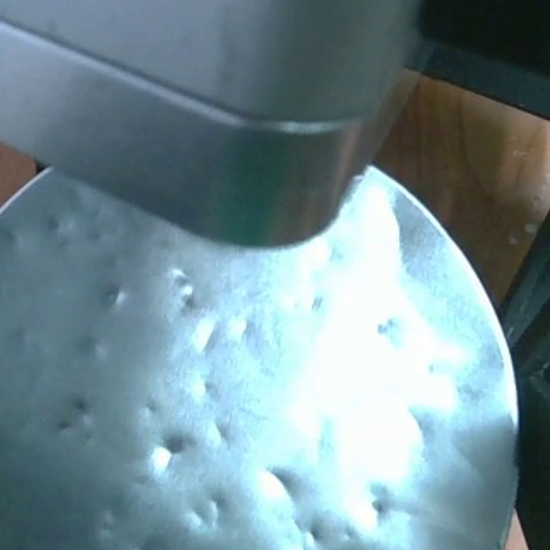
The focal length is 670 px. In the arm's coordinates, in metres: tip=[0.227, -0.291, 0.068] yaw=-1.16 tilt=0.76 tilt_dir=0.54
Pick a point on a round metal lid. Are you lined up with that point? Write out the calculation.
Round metal lid: at (163, 410)
Going straight down, the gripper lands at: (212, 424)
Gap right in the picture: about -0.007 m
Gap up in the picture: about 0.002 m
Picture right, in the arm's axes = (cos(yaw), sin(yaw)) = (cos(-1.16), sin(-1.16)) = (0.399, -0.917)
Picture up, in the arm's axes = (-sin(yaw), cos(yaw)) = (0.917, 0.399)
Move = gap right * picture right + gap up * picture up = -0.007 * (0.399, -0.917) + 0.002 * (0.917, 0.399) = (-0.001, 0.007) m
Target = tip + move = (0.227, -0.291) + (-0.001, 0.007) = (0.226, -0.284) m
Length of the move = sqrt((-0.001)^2 + 0.007^2) = 0.007 m
Lined up (within 0.02 m)? 0.007 < 0.02, so yes
